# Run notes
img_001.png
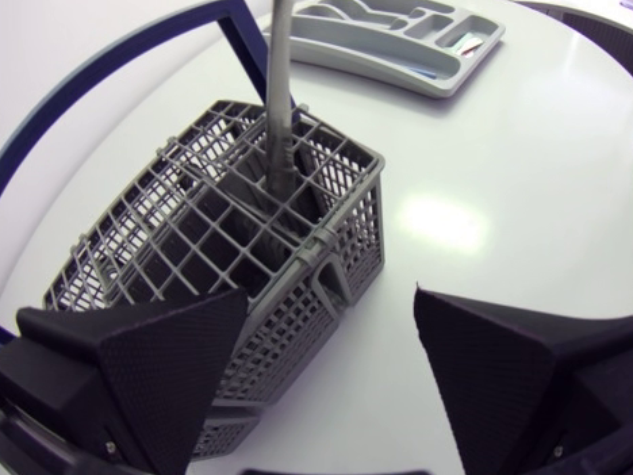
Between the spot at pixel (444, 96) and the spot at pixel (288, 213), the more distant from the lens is the spot at pixel (444, 96).
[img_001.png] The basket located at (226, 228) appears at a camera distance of 15.3 centimetres.
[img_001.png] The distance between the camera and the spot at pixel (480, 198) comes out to 25.6 centimetres.
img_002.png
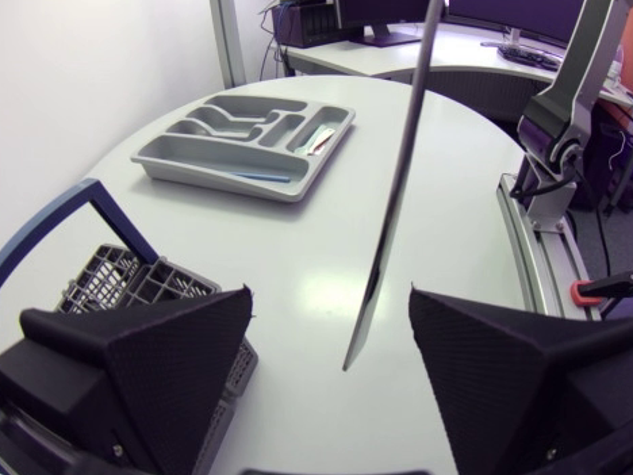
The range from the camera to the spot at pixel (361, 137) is 55.2 centimetres.
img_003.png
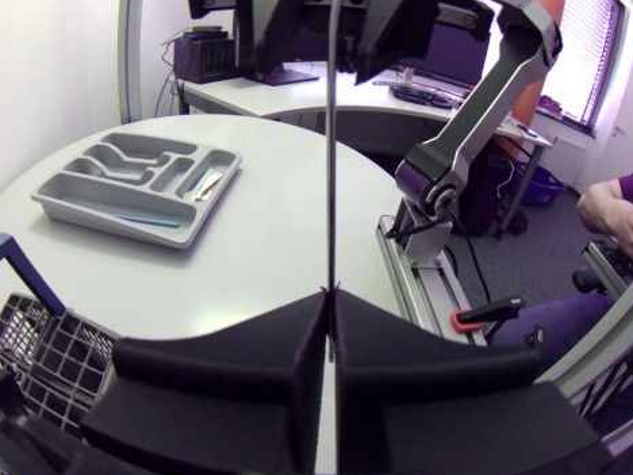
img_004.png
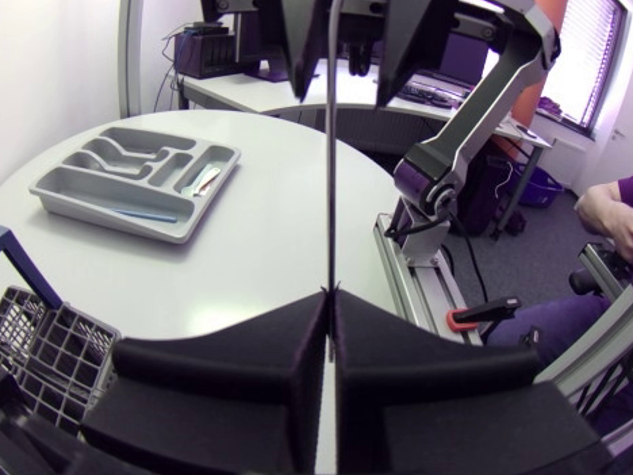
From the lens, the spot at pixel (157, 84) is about 123.8 centimetres away.
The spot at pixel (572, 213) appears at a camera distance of 236.8 centimetres.
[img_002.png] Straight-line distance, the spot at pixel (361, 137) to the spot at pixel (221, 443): 52.8 centimetres.
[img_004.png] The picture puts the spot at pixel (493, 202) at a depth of 159.3 centimetres.
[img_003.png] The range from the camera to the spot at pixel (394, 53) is 11.9 centimetres.
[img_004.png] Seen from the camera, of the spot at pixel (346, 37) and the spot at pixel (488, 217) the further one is the spot at pixel (488, 217).
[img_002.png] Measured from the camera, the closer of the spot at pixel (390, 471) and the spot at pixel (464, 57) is the spot at pixel (390, 471).
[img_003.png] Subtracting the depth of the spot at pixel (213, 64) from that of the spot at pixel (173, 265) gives -73.2 centimetres.
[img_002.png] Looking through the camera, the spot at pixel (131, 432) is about 4.2 centimetres away.
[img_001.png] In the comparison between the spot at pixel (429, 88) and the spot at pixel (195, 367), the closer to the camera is the spot at pixel (195, 367).
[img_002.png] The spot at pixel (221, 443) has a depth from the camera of 22.2 centimetres.
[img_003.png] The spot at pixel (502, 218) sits 174.4 centimetres from the camera.
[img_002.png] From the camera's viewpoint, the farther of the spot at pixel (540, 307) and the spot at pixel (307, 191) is the spot at pixel (307, 191).
